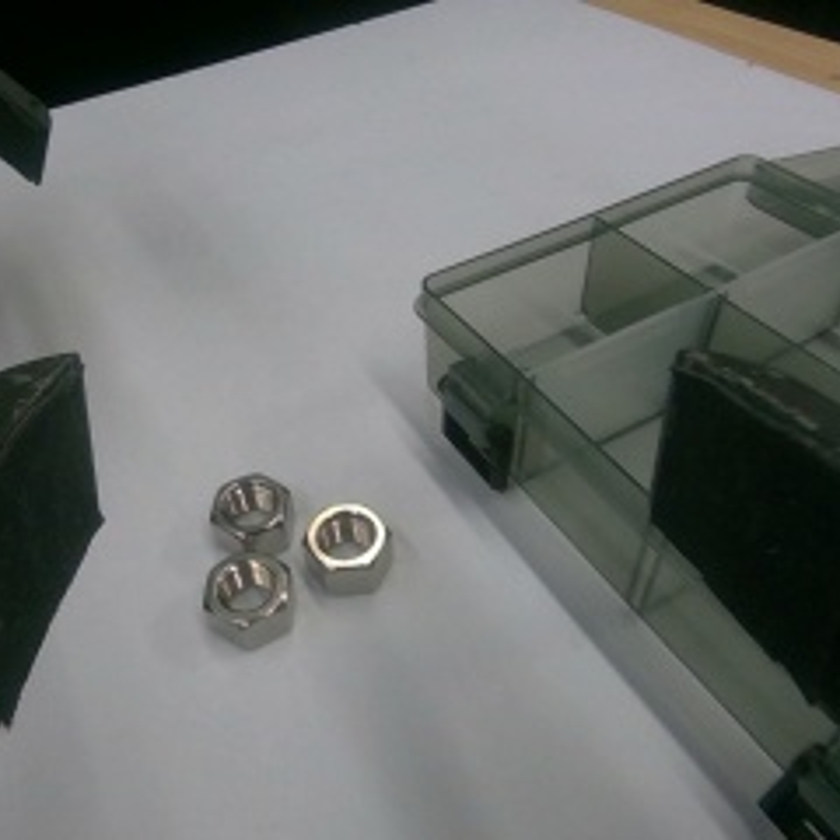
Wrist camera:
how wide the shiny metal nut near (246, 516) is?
0.9 in.
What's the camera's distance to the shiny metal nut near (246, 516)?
8.4 in.
